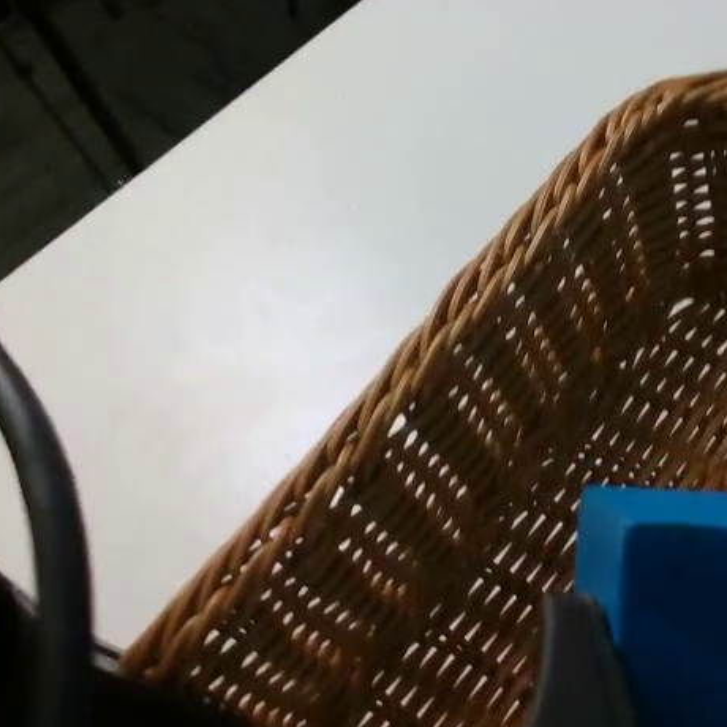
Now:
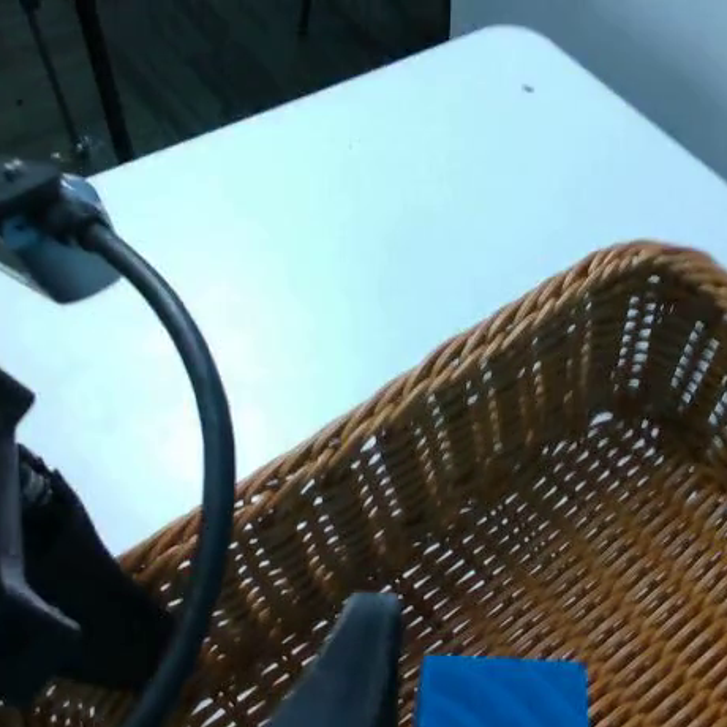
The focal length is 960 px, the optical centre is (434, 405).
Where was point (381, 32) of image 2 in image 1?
out of view
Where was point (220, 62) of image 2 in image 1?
[221, 68]
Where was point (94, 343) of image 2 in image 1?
[134, 377]
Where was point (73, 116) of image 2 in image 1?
[100, 167]
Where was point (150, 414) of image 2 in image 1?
[211, 435]
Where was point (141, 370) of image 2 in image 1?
[189, 391]
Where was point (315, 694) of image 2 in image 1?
on the gripper
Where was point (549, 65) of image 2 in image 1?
out of view
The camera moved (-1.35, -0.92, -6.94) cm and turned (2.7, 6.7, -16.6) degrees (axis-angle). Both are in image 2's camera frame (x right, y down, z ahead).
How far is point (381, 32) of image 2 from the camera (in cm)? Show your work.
Match in image 1: out of view, so can't triangulate
Depth ≈ 221.3 cm
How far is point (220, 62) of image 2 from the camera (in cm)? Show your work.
Match in image 1: (221, 68)
Lens distortion: small
With the camera's turn undone = (221, 68) rotated by (-2.7, -6.7, 16.6) degrees = (207, 46)
Disparity in y = 46 − 62 = -16 px
Pixels from centre = 46 − 405 = -359 px
Depth = (focal length × move down − pixels from centre × move ahead) / disparity = (960 × (-0.92) − (-359) × (-6.94)) / (-16) = (-883.2 − 2491.46) / (-16) = -3374.66 / (-16) = 210.9 cm
